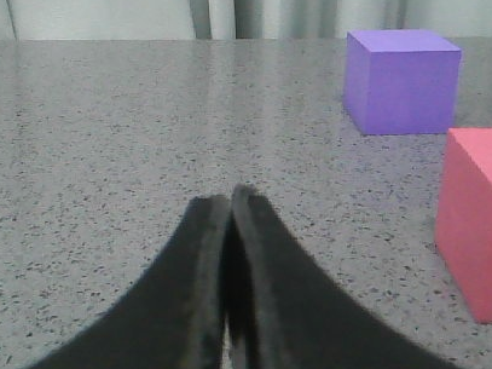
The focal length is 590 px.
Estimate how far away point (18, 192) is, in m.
0.334
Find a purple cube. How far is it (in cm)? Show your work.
Position in the image: (401, 70)
Edges: (345, 81), (457, 81)
Apparent size = 457 - 345 = 112 px
True size ≈ 8.0 cm
Distance from the camera = focal length · true size / apparent size = 590 · 8.0 / 112 = 42.1 cm
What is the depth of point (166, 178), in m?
0.350
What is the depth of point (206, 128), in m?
0.420
